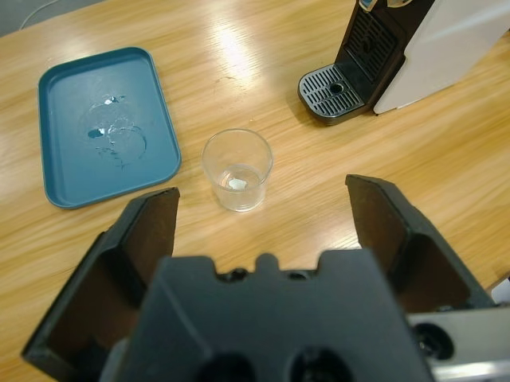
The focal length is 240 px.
the blue tray width estimate	171 millimeters.
farther object (the blue tray | the white coffee machine)	The blue tray.
